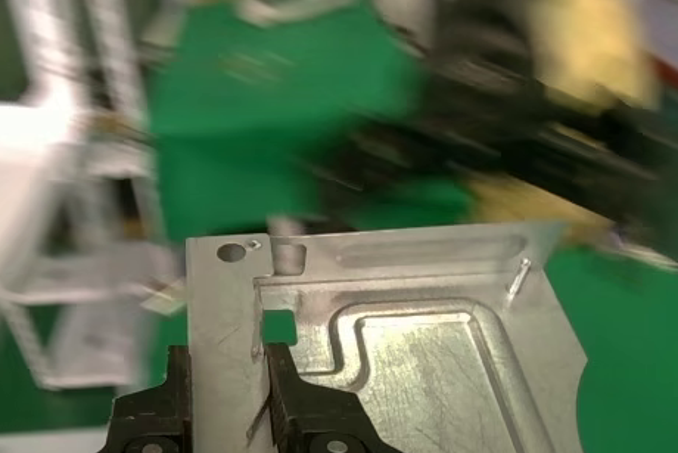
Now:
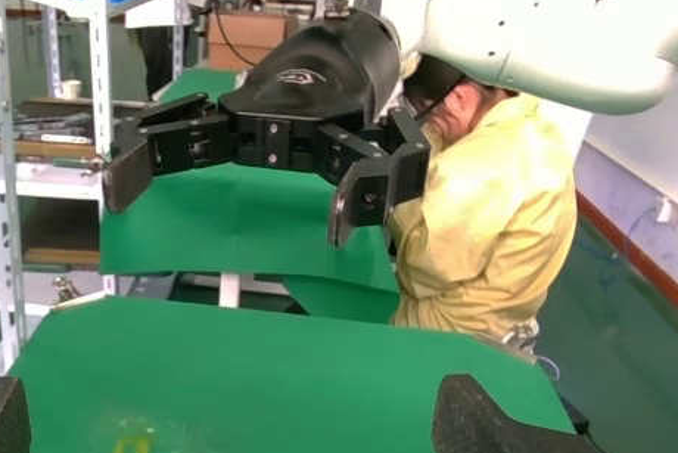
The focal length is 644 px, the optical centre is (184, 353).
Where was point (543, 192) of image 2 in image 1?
out of view
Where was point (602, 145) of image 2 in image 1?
out of view
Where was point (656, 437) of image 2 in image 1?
out of view
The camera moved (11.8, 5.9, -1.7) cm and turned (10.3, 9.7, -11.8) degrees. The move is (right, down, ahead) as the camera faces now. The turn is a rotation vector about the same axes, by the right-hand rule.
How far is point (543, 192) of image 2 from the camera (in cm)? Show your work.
Match in image 1: out of view, so can't triangulate
Estimated depth ≈ 127.7 cm
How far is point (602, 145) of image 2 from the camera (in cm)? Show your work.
Match in image 1: out of view, so can't triangulate
Estimated depth ≈ 360.6 cm
